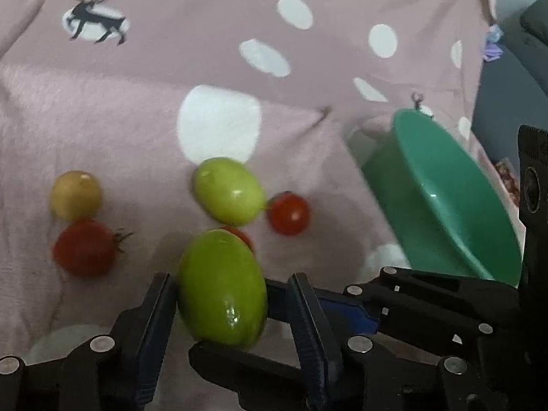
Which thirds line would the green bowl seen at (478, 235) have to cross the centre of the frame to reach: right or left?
Left.
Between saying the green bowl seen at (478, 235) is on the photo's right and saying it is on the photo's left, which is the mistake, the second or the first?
The second.
